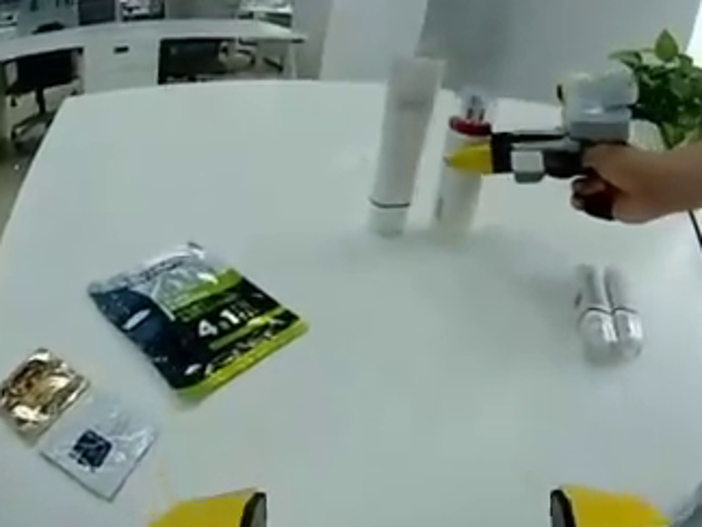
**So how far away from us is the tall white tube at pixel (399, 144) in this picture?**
16.9 inches

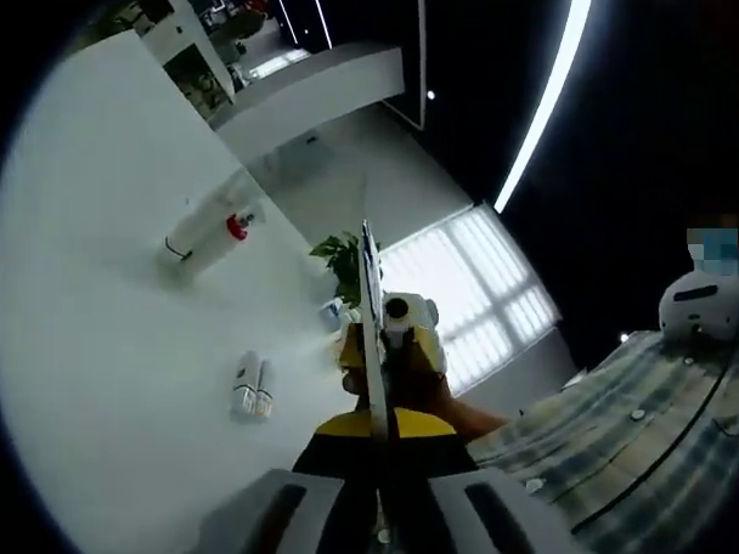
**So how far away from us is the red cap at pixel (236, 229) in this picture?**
12.9 inches

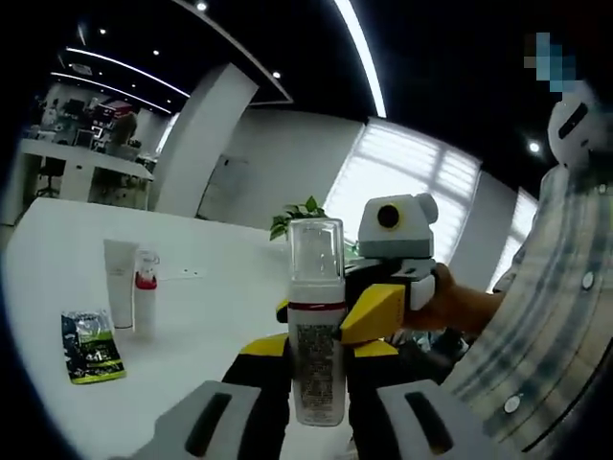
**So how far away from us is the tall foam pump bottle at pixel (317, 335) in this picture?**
3.5 inches

